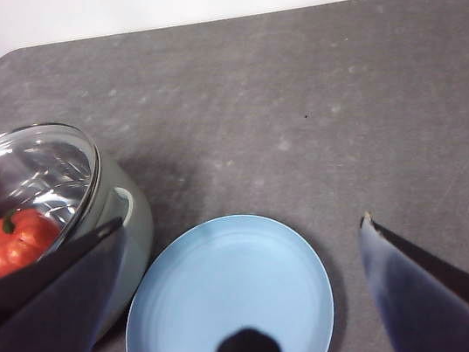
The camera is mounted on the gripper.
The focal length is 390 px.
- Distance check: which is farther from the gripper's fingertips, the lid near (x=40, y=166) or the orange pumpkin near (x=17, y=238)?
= lid
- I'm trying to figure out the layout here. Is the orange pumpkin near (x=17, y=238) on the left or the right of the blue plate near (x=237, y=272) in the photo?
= left
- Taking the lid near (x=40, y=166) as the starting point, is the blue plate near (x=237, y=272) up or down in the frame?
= down
